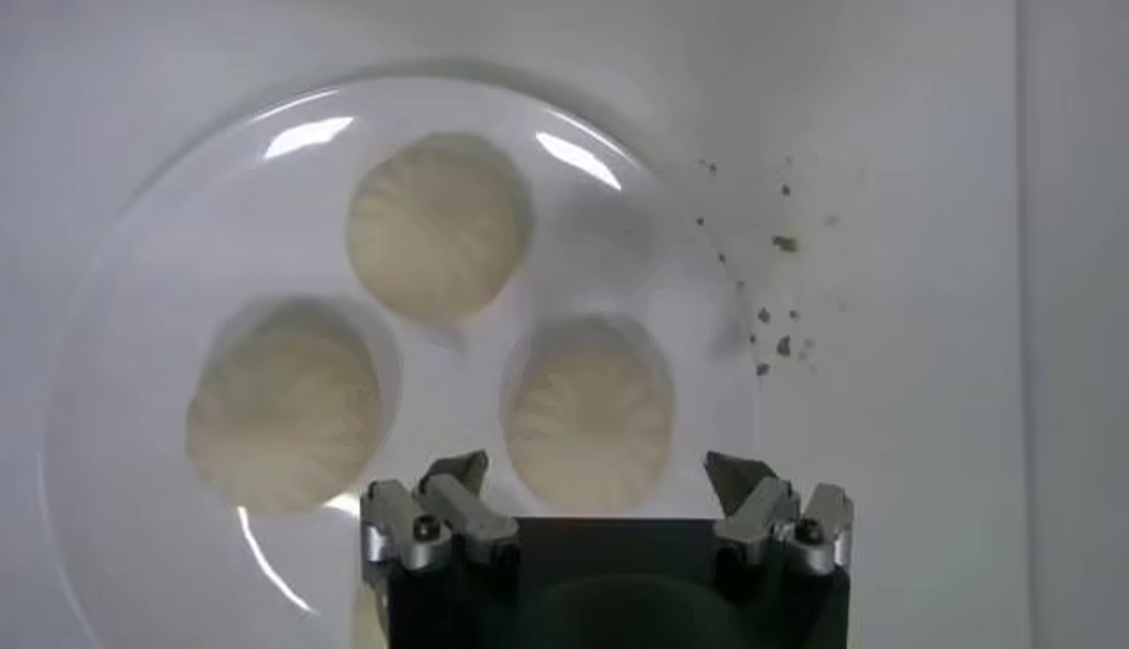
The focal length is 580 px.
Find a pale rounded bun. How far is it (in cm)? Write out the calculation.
Position in the image: (433, 233)
Endpoints: (434, 136), (434, 320)
Apparent size = 320 - 136 = 184 px
Real size ≈ 8.7 cm
Distance from the camera = focal length * real size / apparent size = 580 * 8.7 / 184 = 27.4 cm
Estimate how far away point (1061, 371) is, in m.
0.330
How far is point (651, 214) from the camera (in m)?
0.286
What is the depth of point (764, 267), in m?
0.310
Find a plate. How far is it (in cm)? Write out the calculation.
Position in the image: (194, 574)
Endpoints: (44, 470), (703, 237)
Apparent size = sqrt((703 - 44)^2 + (470 - 237)^2) = 699 px
Real size ≈ 31.1 cm
Distance from the camera = focal length * real size / apparent size = 580 * 31.1 / 699 = 25.8 cm
